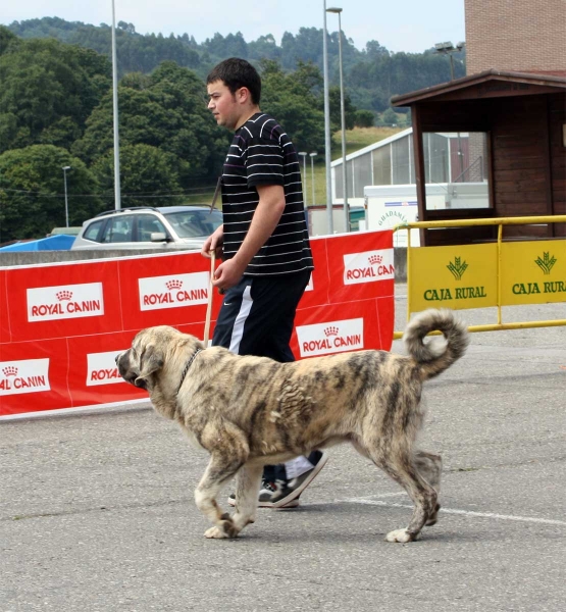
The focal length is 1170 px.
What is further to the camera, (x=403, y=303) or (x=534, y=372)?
(x=403, y=303)

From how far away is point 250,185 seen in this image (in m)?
5.56

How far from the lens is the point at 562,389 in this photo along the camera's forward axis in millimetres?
9648

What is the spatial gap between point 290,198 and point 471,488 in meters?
1.90

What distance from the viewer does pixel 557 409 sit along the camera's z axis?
8703 mm

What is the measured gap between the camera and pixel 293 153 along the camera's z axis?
18.9 ft

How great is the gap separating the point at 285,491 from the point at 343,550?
91 cm

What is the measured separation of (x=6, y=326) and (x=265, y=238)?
13.1ft

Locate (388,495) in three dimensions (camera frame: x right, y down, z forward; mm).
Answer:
(558, 1005, 6230)

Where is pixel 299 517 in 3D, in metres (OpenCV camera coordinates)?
(0.08, 1.05, 5.80)

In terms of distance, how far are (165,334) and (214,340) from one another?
0.51 m

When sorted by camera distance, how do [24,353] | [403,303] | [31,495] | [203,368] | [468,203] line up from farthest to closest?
[468,203] → [403,303] → [24,353] → [31,495] → [203,368]

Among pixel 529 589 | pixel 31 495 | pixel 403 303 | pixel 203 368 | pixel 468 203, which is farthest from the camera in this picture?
pixel 468 203

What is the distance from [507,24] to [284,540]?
55.0 metres

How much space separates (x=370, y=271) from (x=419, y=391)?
204 inches

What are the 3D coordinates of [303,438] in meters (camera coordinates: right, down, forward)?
(0.09, 0.59, 5.27)

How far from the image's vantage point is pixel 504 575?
459 cm

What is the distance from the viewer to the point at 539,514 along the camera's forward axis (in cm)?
568

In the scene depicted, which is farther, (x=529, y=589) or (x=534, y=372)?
(x=534, y=372)

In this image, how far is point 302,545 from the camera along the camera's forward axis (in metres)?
5.20

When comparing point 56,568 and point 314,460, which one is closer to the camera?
point 56,568

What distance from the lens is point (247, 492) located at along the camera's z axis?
213 inches

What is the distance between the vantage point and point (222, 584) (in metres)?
4.55
